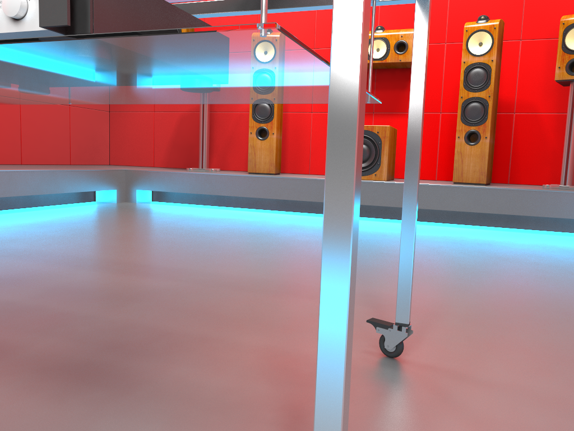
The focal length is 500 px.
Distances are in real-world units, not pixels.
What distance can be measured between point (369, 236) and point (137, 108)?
297 cm

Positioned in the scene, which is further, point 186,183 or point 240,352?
point 186,183

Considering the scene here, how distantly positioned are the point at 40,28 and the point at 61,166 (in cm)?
346

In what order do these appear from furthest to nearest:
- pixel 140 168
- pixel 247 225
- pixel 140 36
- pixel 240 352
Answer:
pixel 140 168
pixel 247 225
pixel 240 352
pixel 140 36

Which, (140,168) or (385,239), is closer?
(385,239)

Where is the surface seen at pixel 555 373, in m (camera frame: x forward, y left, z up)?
(0.90, -0.49, -0.29)

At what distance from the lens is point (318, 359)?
415mm

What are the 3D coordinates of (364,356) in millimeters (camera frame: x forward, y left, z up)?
(951, -147, -269)

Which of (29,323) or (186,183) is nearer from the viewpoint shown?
(29,323)

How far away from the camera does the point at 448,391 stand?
2.67 ft

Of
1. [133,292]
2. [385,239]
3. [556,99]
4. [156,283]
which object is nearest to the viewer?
[133,292]

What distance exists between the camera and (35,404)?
0.72 metres

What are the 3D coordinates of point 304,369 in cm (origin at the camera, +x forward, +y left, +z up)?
(88, -3, -27)

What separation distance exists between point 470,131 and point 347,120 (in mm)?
2993

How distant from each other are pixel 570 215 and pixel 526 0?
1.62 meters

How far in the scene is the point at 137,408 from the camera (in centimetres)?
72

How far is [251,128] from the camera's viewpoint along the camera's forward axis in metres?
3.60

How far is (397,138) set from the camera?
150 inches

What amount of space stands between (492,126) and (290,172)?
162 cm

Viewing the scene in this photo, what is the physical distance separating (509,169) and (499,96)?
0.52 metres

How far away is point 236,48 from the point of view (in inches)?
19.4

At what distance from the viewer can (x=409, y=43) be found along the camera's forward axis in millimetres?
3492

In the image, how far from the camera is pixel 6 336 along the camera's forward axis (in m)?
0.98
